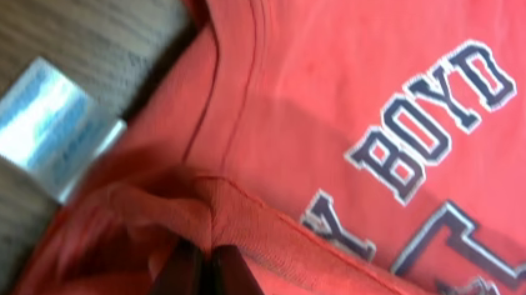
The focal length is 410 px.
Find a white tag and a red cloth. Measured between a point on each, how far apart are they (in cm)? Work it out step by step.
White tag: at (48, 128), depth ≈ 13.4 cm
Red cloth: at (377, 103), depth ≈ 17.2 cm
Offset across the image ≈ 12.5 cm
Depth offset = 17.2 − 13.4 = 3.8 cm
Distance = √(offset across the image² + depth offset²) = √(12.5² + 3.8²) = 13.1 cm
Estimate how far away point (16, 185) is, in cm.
13.4
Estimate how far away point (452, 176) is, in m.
0.19
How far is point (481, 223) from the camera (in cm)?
20.4
